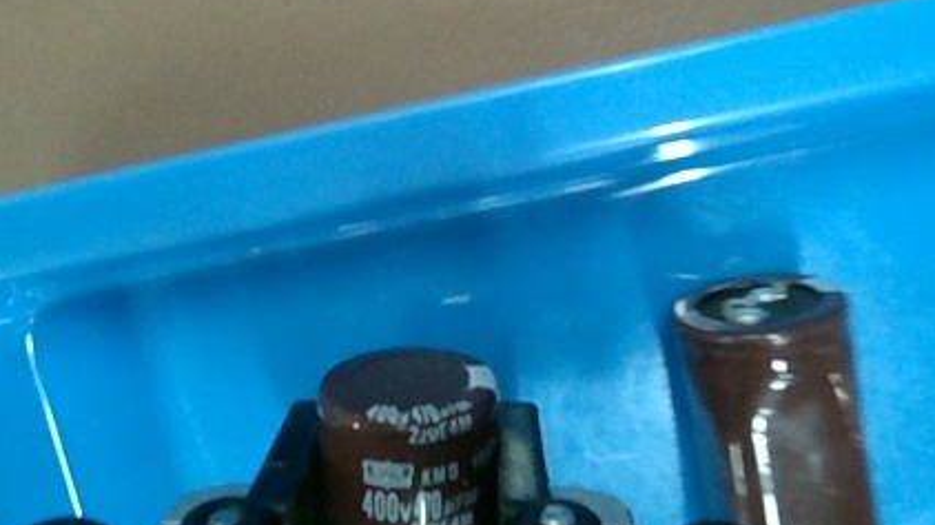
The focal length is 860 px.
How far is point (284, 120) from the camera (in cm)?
16.7
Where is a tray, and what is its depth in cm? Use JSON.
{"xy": [91, 346], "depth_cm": 17.3}
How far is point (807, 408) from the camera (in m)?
0.138
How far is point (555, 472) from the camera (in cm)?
17.1
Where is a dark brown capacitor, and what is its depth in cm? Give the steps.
Location: (765, 337)
Opposite edges: (722, 464), (862, 444)
Size in pixels = sqrt((862 - 722)**2 + (464 - 444)**2) = 141 px
Actual size ~ 2.3 cm
Depth = focal length * actual size / size in pixels = 860 * 2.3 / 141 = 14.0 cm
